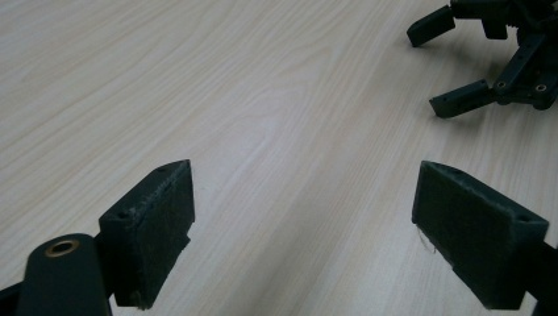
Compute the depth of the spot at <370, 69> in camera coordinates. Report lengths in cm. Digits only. 27.6
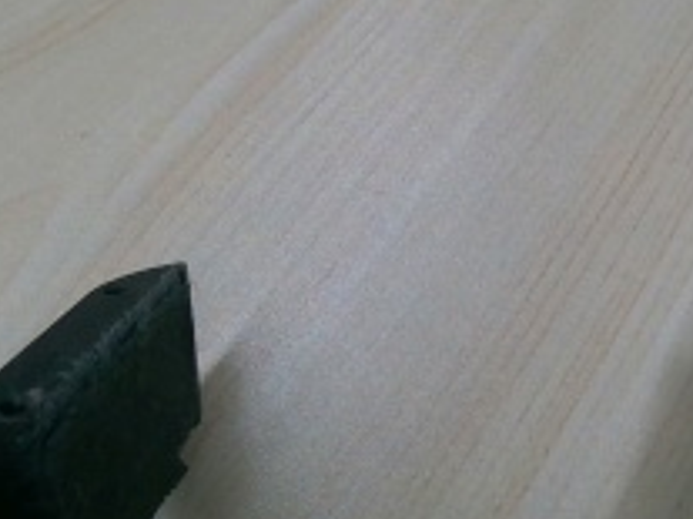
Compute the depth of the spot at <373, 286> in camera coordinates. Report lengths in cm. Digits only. 11.3
